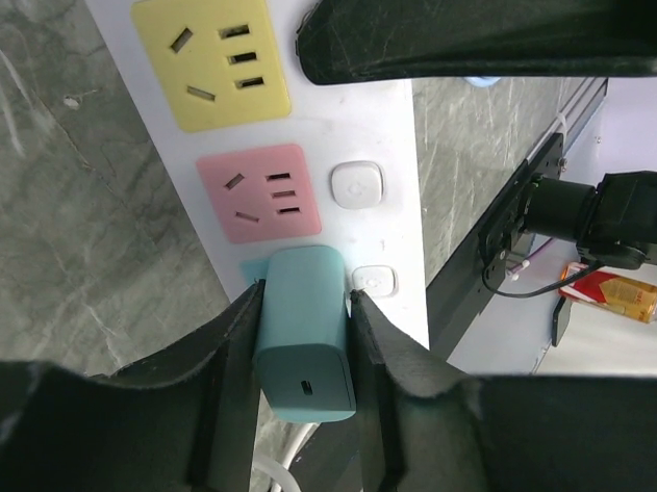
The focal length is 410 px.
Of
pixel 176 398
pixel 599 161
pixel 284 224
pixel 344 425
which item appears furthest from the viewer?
pixel 599 161

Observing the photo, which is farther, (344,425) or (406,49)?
(344,425)

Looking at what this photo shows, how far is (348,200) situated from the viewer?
0.427 ft

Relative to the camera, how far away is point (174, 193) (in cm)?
16.7

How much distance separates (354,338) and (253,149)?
6.4cm

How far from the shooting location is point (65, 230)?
5.58 inches

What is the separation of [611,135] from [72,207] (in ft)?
2.46

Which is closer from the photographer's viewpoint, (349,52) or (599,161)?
(349,52)

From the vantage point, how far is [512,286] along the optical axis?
533 millimetres

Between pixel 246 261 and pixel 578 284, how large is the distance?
736 millimetres

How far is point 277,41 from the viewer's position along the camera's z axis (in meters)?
0.10

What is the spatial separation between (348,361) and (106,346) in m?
0.11

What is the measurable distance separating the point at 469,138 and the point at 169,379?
1.068ft

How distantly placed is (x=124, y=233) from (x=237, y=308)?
0.228ft

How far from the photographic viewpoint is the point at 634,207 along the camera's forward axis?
1.181 feet

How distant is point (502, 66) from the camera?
0.09 metres

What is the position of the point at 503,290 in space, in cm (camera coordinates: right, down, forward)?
(22.0, 5.6, 51.0)

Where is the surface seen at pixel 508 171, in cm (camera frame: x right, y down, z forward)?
(18.5, -7.7, 41.8)

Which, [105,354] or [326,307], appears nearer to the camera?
[326,307]

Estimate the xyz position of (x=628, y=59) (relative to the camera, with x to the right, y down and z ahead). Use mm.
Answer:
(57, -35, 76)

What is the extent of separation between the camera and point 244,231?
14.2 cm

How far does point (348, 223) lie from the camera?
13.8 cm

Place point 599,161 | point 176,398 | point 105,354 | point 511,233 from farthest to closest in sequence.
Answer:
point 599,161 → point 511,233 → point 105,354 → point 176,398
